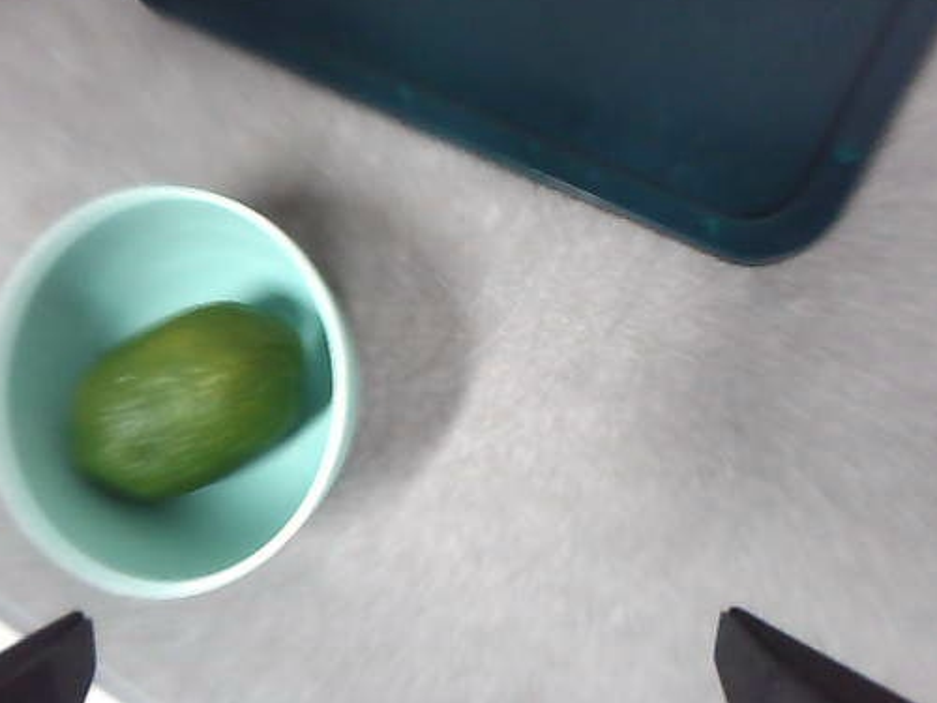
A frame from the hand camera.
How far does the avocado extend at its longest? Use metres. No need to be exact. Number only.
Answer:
0.08
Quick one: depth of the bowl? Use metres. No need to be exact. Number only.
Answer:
0.27
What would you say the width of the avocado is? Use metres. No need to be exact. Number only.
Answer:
0.05
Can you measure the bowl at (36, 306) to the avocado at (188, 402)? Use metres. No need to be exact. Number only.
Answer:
0.06
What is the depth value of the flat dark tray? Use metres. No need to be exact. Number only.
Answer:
0.27
